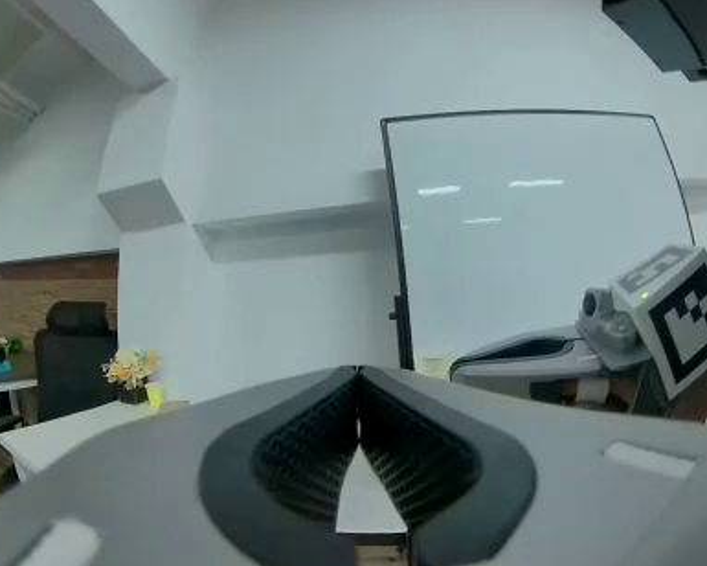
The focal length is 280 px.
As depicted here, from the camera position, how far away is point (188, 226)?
103.9 centimetres

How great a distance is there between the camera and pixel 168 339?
1.01m

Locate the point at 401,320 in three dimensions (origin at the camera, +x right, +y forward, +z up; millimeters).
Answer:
(134, 791, -108)

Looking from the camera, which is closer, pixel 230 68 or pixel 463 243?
pixel 463 243

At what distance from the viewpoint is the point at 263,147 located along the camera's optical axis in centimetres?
102.3

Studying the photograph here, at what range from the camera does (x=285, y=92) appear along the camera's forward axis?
1.03 m

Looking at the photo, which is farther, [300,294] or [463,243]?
[300,294]

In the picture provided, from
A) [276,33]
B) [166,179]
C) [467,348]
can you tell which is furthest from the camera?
[276,33]

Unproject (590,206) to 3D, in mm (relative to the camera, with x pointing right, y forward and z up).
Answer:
(799, 746, 226)

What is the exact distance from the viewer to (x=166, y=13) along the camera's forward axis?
77.2 cm

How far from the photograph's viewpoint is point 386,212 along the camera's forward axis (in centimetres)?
109.4

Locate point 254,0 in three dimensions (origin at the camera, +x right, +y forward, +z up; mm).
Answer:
(-608, 1093, 1646)

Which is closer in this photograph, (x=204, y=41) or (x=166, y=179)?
(x=166, y=179)

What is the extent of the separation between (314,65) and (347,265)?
3.045ft

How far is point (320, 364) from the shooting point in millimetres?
1118

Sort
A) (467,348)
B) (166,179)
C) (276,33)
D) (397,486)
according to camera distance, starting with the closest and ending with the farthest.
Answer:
(397,486)
(467,348)
(166,179)
(276,33)

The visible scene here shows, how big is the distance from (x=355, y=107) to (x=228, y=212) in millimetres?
670

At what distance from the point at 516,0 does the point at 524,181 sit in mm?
1260

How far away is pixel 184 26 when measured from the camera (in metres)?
0.91

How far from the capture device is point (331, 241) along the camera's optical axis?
1.13 metres

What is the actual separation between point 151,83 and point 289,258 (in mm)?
1054

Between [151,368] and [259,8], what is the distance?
1.90 m

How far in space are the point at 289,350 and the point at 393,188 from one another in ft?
2.48
